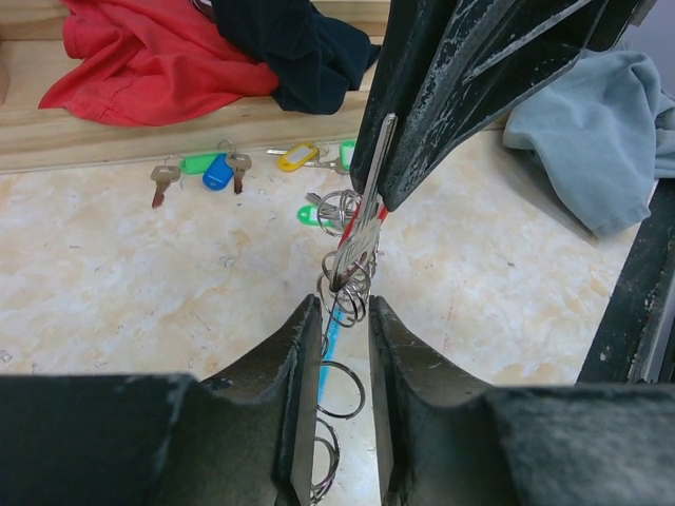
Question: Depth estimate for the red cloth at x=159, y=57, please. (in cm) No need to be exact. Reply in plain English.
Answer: The range from the camera to the red cloth at x=159, y=57 is 34 centimeters.

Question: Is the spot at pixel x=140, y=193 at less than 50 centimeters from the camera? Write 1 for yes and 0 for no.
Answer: 1

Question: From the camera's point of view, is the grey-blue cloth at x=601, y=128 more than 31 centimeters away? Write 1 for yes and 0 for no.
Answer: 1

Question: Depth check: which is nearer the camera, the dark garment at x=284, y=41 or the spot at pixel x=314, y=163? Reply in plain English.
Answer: Checking the dark garment at x=284, y=41 against the spot at pixel x=314, y=163, the one with less depth is the dark garment at x=284, y=41.

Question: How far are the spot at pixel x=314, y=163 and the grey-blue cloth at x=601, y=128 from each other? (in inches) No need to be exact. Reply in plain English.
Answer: In the real scene, the spot at pixel x=314, y=163 and the grey-blue cloth at x=601, y=128 are separated by 11 inches, point to point.

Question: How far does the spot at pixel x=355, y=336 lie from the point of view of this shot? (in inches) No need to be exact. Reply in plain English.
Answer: Along the camera's viewing axis, the spot at pixel x=355, y=336 is 12 inches out.

